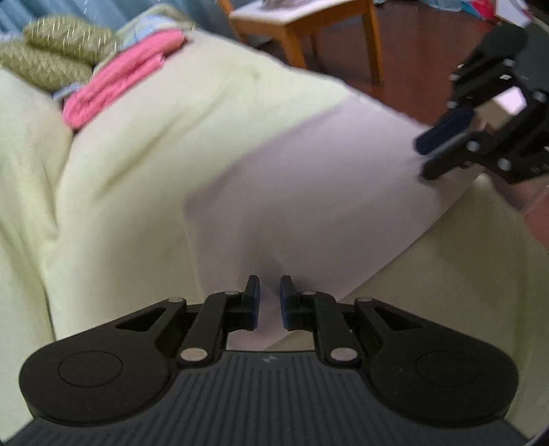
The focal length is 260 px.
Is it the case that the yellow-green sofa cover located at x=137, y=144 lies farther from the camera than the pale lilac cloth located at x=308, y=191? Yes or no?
yes
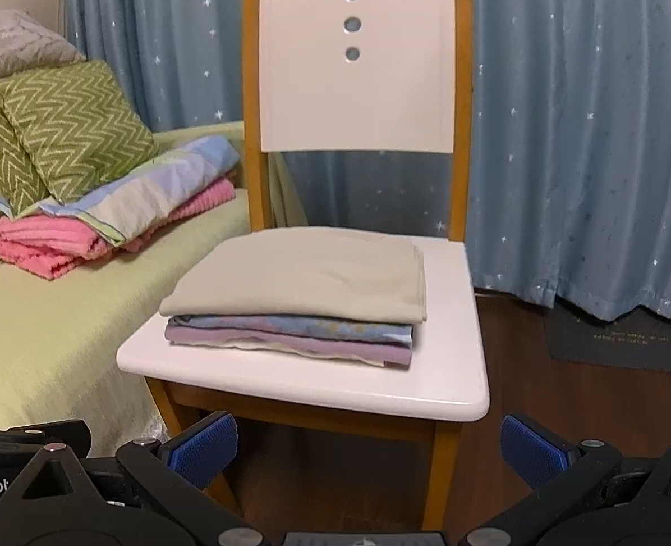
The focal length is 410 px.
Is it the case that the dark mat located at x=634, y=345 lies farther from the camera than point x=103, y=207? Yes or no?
yes
